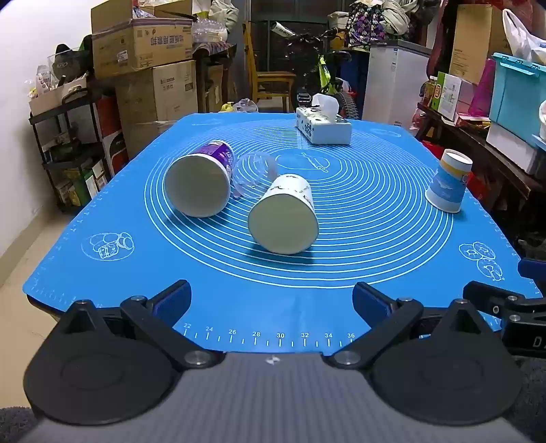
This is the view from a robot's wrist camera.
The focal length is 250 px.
> Find how much deeper pixel column 404, row 79 is than pixel column 201, row 226 in this image.
a) 25.6 centimetres
b) 91.5 centimetres
c) 39.1 centimetres
d) 59.8 centimetres
b
> I need the depth offset of pixel column 373, row 133 relative to pixel column 491, row 228, please.
a) 7.2 centimetres
b) 14.6 centimetres
c) 60.9 centimetres
d) 29.8 centimetres
d
> Please tell me the depth of pixel column 224, row 184 as seen from the camera.
a) 13.2 centimetres
b) 28.1 centimetres
b
